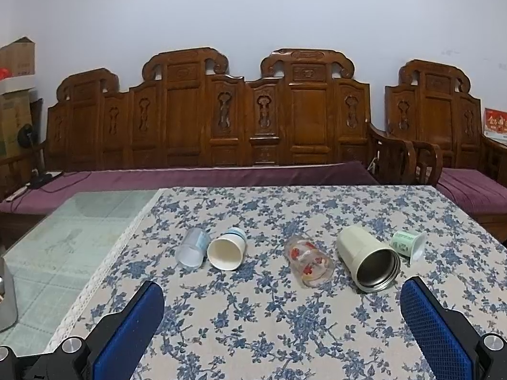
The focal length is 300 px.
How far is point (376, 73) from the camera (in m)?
1.57
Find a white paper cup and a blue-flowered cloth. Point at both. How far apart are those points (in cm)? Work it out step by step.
White paper cup: at (226, 252), depth ≈ 56.6 cm
Blue-flowered cloth: at (258, 371), depth ≈ 35.4 cm
Difference in the image plane ≈ 15.2 cm
Depth difference = 56.6 - 35.4 = 21.2 cm
Distance = √(difference in the image plane² + depth difference²) = √(15.2² + 21.2²) = 26.1 cm
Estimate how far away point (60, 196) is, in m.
1.17
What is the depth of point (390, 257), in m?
0.52
